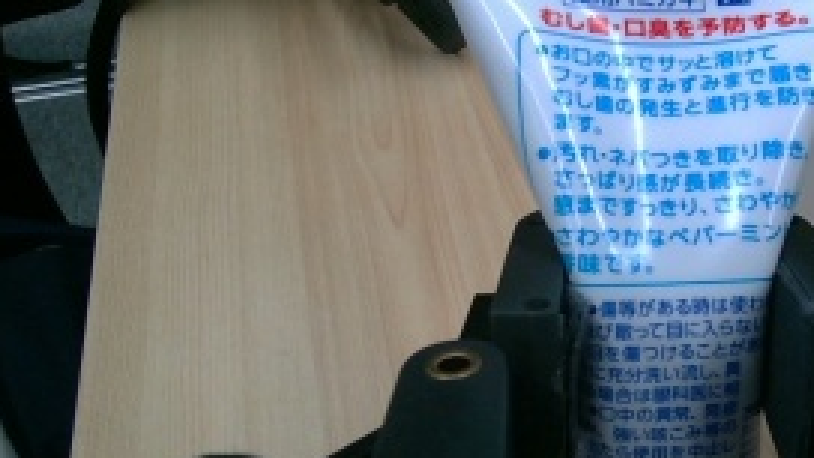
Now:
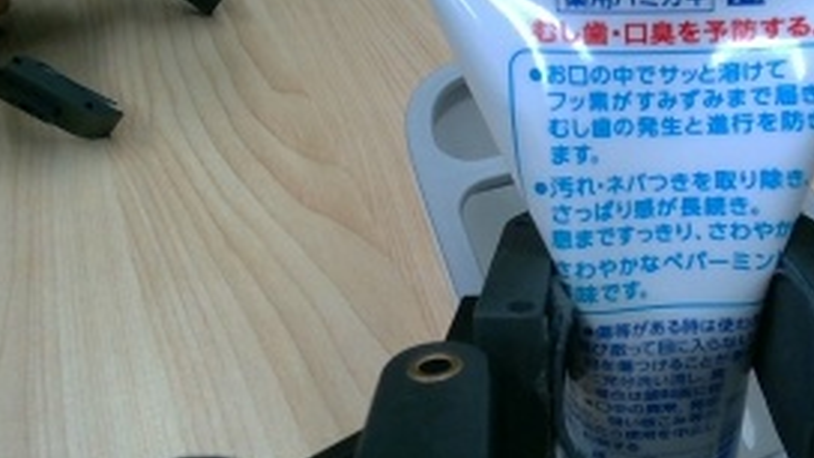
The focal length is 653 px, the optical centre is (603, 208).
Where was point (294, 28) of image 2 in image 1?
out of view
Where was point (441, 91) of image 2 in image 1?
out of view
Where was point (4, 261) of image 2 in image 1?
[399, 134]
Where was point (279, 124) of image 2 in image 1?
hidden
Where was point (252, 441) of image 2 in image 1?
hidden
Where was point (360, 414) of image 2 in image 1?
hidden
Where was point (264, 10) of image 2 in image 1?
out of view
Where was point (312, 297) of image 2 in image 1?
hidden
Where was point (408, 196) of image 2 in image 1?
hidden
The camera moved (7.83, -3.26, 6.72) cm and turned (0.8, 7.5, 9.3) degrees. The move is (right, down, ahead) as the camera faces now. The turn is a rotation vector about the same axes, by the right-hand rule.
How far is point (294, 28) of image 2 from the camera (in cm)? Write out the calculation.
Same point in image 1: out of view, so can't triangulate
Depth by eye ≈ 34.4 cm
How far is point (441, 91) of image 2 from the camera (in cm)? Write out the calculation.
Same point in image 1: out of view, so can't triangulate
Depth by eye ≈ 15.2 cm
